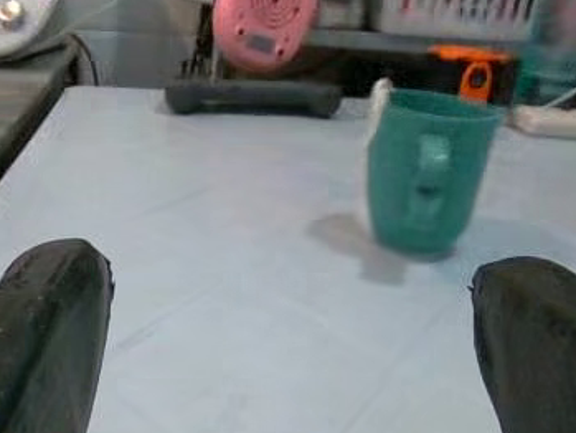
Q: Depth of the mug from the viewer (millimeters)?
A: 390 mm
